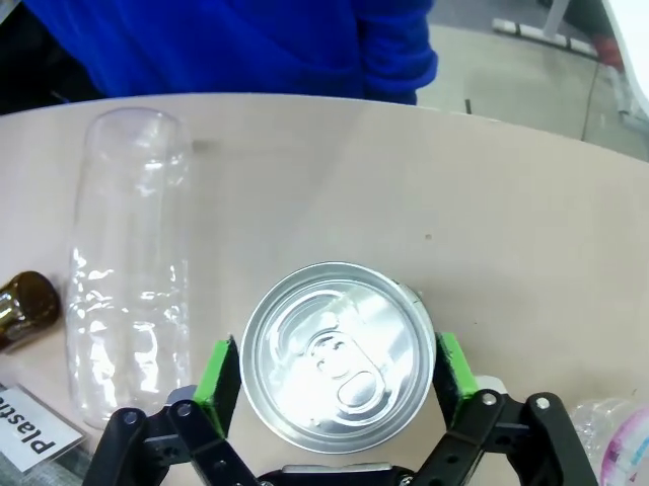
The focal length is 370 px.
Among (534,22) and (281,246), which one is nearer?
(281,246)

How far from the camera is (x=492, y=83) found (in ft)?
3.58

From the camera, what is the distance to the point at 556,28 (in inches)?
40.56

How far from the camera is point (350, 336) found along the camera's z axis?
0.328 ft

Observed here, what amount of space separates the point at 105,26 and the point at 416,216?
0.30 meters

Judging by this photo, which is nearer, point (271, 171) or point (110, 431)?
point (110, 431)

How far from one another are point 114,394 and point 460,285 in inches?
8.64

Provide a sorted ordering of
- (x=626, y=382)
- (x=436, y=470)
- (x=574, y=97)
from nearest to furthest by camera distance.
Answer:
(x=436, y=470)
(x=626, y=382)
(x=574, y=97)

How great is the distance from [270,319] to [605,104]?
1.50 meters

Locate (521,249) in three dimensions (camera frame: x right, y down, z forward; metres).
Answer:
(0.127, -0.001, 0.215)

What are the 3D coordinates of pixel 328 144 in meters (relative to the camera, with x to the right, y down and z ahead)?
(0.002, -0.075, 0.253)

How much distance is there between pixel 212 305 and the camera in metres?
0.24

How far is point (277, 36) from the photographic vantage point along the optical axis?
257 mm

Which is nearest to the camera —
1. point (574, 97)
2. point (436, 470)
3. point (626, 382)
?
point (436, 470)

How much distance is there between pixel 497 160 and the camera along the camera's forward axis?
0.754ft

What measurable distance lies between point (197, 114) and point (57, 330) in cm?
22.8

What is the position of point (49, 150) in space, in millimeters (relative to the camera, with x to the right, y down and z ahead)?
(-302, -110, 312)

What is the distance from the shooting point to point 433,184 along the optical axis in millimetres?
234

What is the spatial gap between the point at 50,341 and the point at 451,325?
1.095 feet

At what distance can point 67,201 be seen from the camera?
0.948ft

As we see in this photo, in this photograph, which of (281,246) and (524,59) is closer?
(281,246)

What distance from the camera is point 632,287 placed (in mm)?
194

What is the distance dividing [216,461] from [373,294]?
6.1cm
